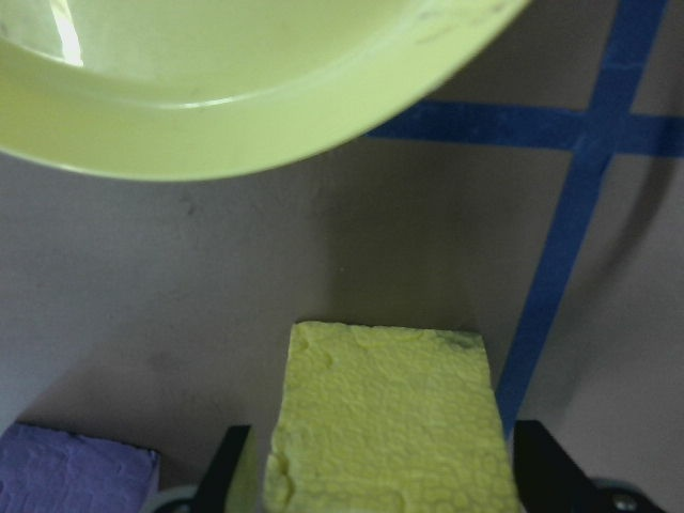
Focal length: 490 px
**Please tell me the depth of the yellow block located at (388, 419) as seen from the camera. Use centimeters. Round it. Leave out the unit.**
13

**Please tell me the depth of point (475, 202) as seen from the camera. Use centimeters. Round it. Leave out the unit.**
13

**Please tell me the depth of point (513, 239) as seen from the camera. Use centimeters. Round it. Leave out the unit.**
14

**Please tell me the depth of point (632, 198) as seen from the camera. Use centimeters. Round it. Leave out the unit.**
13

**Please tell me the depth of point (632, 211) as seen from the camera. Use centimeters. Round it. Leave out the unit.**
13

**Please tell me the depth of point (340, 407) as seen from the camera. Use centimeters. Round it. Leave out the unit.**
13

